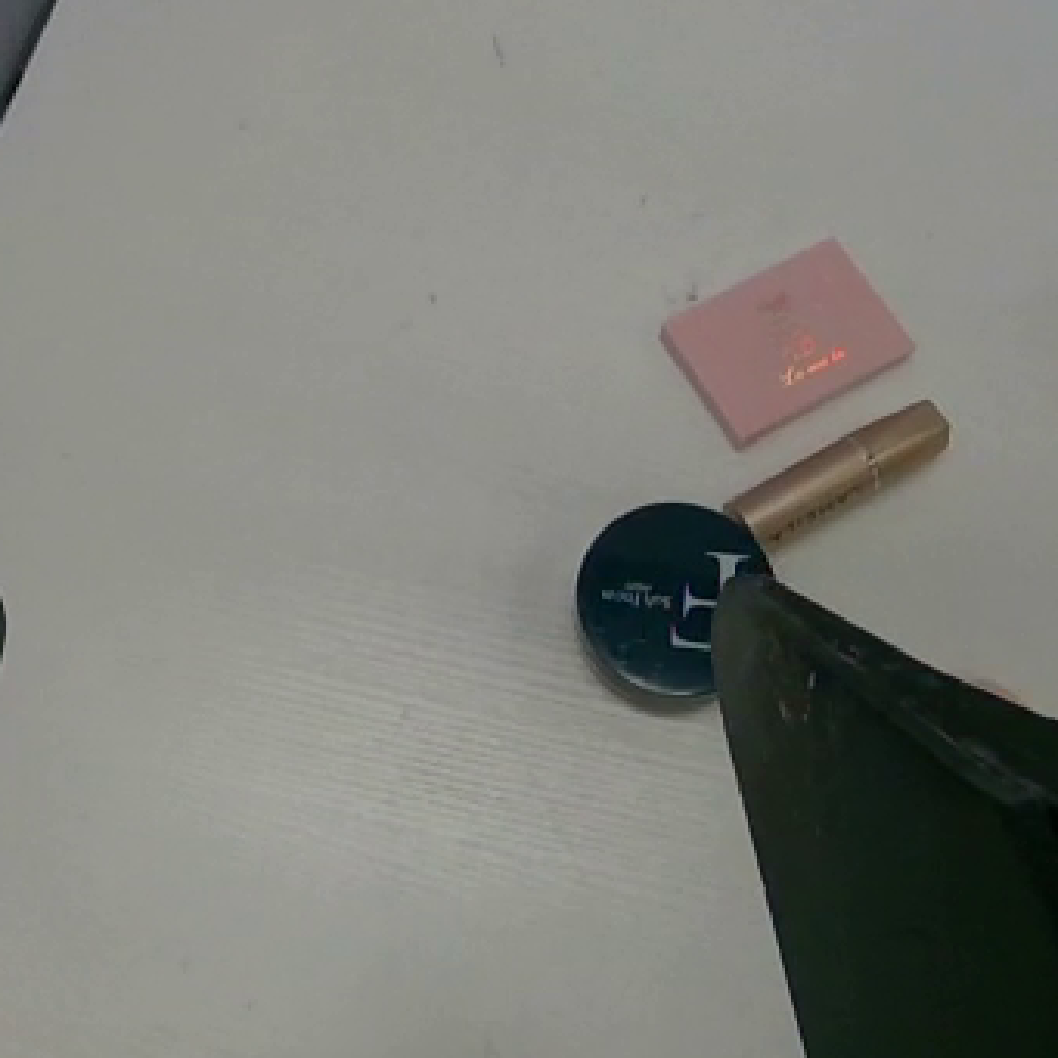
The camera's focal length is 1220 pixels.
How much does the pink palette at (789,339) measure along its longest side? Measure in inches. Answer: 2.9 inches.
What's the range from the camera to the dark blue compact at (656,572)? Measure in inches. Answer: 15.1 inches.
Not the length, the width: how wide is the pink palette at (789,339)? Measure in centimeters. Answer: 5.1 centimeters.
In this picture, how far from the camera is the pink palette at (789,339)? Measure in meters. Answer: 0.429 meters.
